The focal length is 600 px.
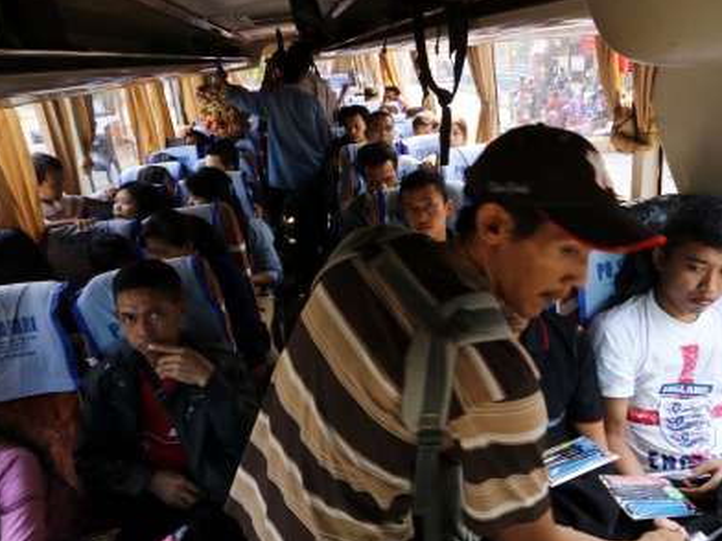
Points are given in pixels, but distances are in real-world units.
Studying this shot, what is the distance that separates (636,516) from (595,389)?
49 centimetres

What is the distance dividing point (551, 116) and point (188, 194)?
4.55 meters

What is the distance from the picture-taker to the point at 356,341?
110cm

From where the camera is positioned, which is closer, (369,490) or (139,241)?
(369,490)

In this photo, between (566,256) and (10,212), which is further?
(10,212)

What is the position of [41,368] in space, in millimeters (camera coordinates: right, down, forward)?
(-1306, 404, 2421)

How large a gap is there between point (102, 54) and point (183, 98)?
1060 cm

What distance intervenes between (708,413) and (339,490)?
1.69 meters

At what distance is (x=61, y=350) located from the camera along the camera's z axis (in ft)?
7.88

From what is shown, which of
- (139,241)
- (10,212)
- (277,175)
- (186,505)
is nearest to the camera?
(186,505)

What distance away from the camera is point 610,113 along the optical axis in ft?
13.8

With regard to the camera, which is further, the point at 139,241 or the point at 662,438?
the point at 139,241

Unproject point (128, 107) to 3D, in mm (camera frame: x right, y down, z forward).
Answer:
(-3540, -2462, 9187)

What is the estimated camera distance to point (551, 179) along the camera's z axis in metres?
1.11

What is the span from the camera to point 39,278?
3150 millimetres

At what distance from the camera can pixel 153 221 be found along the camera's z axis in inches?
121

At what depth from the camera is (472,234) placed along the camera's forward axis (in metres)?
1.18

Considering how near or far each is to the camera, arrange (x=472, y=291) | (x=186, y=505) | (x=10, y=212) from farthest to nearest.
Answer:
(x=10, y=212) > (x=186, y=505) > (x=472, y=291)

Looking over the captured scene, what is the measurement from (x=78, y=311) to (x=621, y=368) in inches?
84.6

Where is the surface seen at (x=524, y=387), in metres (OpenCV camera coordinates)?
(0.28, 0.20, 1.02)

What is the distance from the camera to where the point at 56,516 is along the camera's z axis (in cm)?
208

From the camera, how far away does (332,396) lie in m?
1.13

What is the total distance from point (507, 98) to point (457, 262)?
25.4 feet
